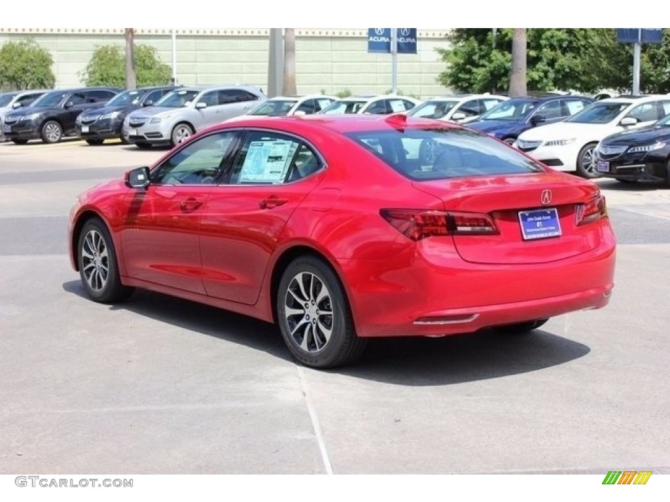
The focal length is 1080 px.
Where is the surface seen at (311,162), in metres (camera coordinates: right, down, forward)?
(-0.15, -0.56, 6.79)

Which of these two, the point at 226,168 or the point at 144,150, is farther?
the point at 144,150

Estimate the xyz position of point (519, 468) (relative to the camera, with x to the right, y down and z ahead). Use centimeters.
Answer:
(83, 98, 484)

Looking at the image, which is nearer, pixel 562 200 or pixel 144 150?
pixel 562 200

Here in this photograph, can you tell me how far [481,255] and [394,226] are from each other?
51 cm

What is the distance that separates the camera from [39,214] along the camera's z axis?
14.7 metres

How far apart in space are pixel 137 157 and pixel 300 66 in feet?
97.4

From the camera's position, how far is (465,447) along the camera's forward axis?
515 centimetres

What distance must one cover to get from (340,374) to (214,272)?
131 centimetres

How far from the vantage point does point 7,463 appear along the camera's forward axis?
500cm

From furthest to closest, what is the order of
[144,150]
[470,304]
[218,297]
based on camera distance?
1. [144,150]
2. [218,297]
3. [470,304]

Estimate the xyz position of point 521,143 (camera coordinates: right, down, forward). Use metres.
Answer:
(3.44, -1.98, 19.86)

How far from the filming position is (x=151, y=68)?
54.1m

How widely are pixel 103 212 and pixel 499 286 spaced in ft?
11.8

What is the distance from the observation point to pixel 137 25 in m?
44.8

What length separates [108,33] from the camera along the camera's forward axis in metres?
54.4

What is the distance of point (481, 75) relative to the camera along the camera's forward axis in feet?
147

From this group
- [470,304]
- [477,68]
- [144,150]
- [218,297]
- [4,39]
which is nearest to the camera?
[470,304]

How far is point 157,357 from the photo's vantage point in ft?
22.8

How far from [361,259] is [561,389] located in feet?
4.46

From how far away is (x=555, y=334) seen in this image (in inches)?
296

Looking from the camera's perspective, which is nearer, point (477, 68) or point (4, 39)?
point (477, 68)

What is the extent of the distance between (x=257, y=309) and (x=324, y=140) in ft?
3.84
